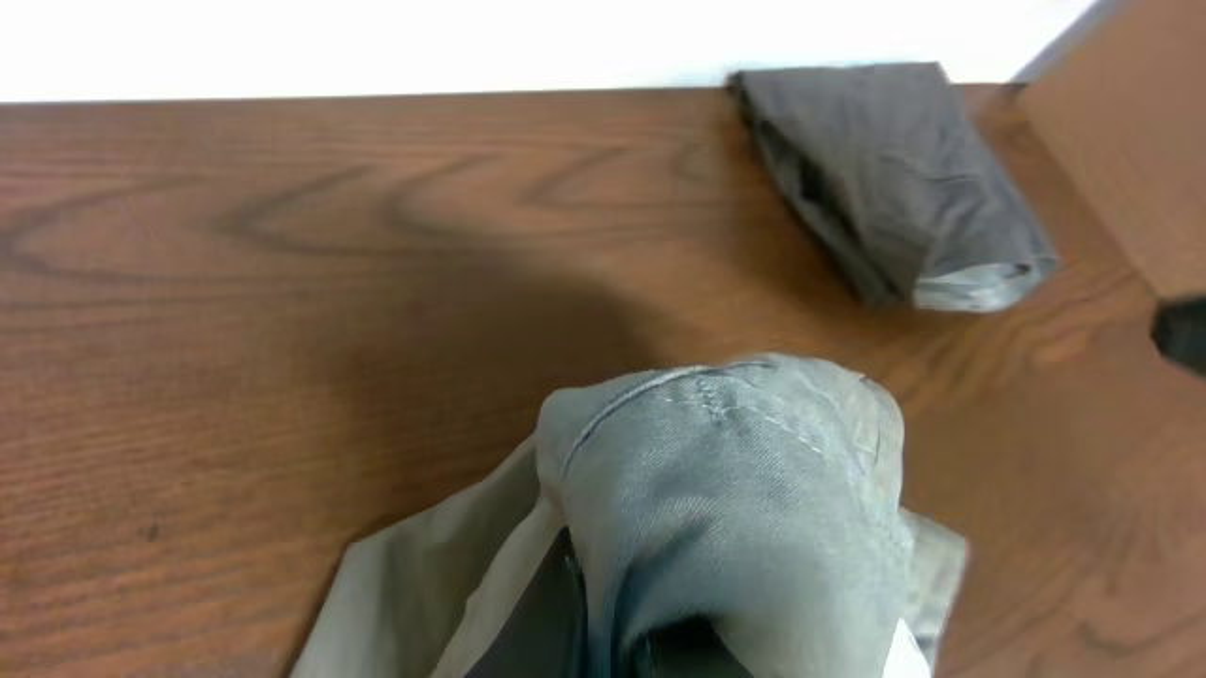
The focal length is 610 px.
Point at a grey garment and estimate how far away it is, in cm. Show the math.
Pixel: (894, 181)
Endpoints: (821, 69), (977, 311)
Span in the image = sqrt((977 - 821)^2 + (311 - 69)^2) = 288 px
Physical span: about 26.3 cm
Distance from the camera = focal length * physical span / span in the image = 610 * 26.3 / 288 = 55.7 cm
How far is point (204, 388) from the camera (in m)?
0.327
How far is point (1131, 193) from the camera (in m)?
0.696
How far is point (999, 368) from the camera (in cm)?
54.8
